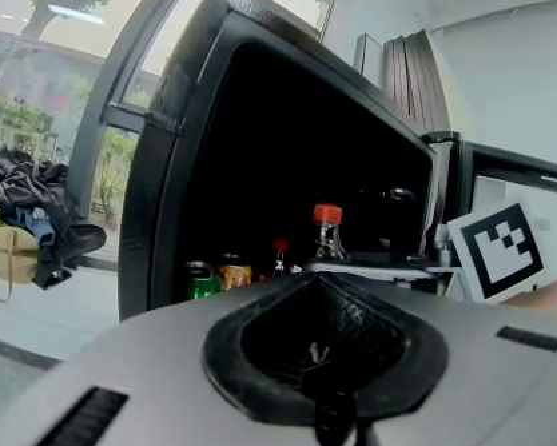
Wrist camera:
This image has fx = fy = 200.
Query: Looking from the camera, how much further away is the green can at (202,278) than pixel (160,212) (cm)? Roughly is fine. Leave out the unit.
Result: 16
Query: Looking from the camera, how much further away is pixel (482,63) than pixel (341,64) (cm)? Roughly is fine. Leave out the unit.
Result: 60
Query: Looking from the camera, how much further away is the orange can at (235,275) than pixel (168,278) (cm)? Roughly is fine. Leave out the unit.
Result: 19
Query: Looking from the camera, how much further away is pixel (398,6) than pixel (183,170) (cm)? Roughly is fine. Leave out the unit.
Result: 66
